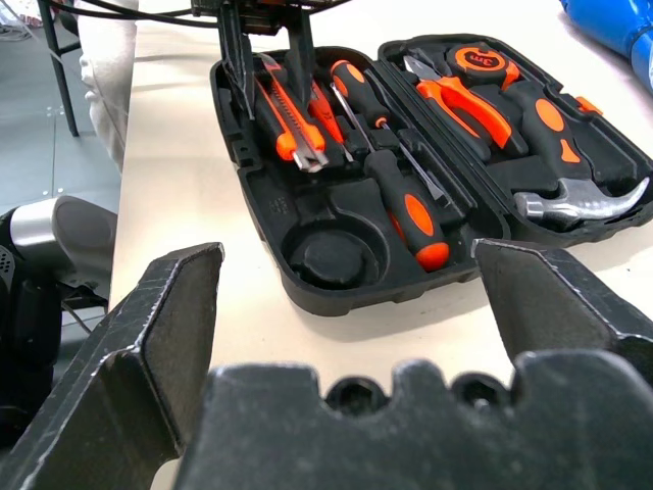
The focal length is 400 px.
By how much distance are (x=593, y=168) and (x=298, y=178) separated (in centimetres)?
21.4

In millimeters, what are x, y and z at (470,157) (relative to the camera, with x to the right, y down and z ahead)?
(101, -58, 273)

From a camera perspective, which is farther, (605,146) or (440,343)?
(605,146)

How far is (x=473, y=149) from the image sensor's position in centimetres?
28.1

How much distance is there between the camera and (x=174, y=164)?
28.0 cm

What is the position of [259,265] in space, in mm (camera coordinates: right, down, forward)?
(-36, 13, 232)

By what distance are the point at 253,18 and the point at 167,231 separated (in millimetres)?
153

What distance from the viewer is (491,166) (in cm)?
27.7

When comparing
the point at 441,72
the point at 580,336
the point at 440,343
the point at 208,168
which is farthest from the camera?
the point at 441,72

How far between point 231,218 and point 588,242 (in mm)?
227

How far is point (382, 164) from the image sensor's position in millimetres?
265

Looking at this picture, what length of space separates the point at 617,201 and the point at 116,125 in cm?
76.6

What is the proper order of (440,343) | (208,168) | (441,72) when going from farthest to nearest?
(441,72), (208,168), (440,343)

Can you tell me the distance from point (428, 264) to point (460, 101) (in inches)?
6.58

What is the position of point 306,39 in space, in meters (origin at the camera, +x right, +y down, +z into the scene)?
(-0.010, -0.138, 0.272)

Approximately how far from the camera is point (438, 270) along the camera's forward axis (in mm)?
232

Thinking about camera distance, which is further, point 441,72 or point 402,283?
point 441,72

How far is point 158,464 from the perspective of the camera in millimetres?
65

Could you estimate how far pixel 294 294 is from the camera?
210 millimetres

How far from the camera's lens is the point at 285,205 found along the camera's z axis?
242 millimetres

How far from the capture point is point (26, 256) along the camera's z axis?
35.6cm

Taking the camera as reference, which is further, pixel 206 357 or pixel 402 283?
pixel 402 283

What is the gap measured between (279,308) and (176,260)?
143 mm
